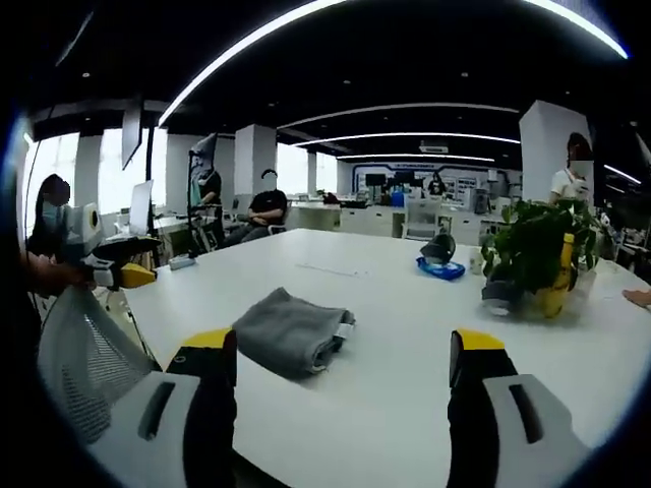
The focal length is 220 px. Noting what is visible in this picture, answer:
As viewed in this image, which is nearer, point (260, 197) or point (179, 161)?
point (260, 197)

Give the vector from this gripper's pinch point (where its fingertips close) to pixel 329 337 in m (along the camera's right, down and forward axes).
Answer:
(-0.025, 0.105, 0.190)

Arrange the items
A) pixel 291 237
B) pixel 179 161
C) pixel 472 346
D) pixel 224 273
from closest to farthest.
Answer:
1. pixel 472 346
2. pixel 224 273
3. pixel 291 237
4. pixel 179 161

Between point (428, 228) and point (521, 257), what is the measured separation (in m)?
2.47

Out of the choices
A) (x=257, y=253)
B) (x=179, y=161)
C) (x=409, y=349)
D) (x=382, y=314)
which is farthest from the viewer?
(x=179, y=161)

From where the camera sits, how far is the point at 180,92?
6.379ft

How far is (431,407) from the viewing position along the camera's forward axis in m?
0.20

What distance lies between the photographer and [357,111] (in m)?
3.90

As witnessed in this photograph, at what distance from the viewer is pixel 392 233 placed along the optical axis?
2876 mm

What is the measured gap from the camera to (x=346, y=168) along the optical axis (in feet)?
20.34

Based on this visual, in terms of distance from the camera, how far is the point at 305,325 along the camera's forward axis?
1.111 feet

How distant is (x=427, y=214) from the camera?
281.6 cm

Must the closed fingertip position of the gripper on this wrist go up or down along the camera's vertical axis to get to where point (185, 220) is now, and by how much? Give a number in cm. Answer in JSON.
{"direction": "up", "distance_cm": 25.3}

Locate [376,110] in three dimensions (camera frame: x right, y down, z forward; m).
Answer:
(0.858, -2.762, 4.036)

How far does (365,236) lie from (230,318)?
0.94 meters

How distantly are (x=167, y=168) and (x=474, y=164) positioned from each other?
794.7 cm

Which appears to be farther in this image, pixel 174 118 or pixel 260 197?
pixel 174 118

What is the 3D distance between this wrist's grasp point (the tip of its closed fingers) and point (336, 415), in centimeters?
18.8

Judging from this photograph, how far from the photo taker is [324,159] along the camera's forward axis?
5.83m

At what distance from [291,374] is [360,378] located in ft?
0.34

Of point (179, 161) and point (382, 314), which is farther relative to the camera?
point (179, 161)

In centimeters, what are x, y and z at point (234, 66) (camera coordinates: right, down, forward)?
(-149.4, -247.9, 209.7)

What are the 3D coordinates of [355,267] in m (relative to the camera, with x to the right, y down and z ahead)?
(0.064, 0.108, 0.748)

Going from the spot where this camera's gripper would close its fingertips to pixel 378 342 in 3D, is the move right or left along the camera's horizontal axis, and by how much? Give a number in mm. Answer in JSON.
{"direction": "right", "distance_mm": 65}

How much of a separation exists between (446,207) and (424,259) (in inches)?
102.67

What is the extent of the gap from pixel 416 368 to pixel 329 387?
141 mm

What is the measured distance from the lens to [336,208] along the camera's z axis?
10.981 feet
